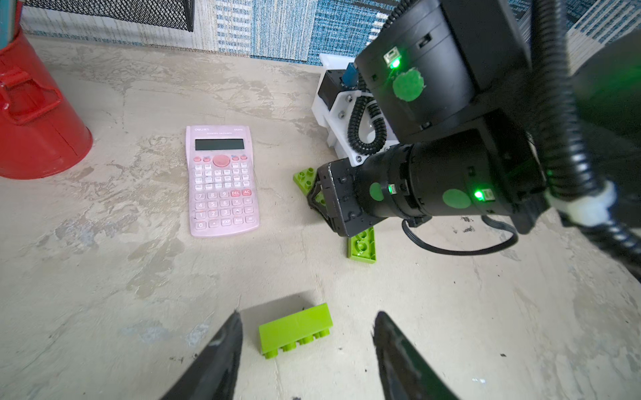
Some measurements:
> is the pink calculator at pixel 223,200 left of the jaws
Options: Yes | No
Yes
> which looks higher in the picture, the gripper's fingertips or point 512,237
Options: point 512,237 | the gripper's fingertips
point 512,237
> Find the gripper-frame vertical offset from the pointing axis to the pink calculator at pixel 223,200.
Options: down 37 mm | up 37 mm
down 37 mm
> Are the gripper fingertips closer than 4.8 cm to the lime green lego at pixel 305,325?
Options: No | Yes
No
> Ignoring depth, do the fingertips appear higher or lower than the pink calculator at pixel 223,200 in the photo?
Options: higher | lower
lower
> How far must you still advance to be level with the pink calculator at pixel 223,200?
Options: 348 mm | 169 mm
169 mm
